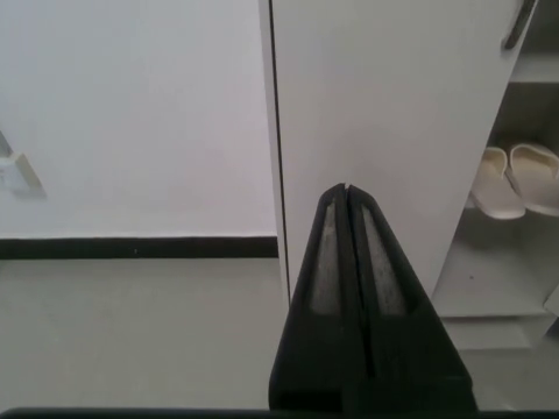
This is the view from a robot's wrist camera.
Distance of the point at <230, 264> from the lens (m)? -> 0.914 meters
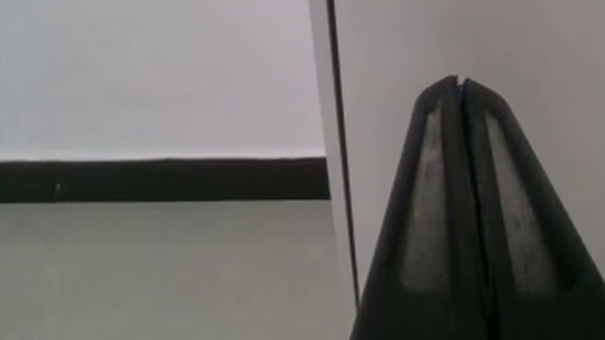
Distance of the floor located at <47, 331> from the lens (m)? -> 0.717 meters
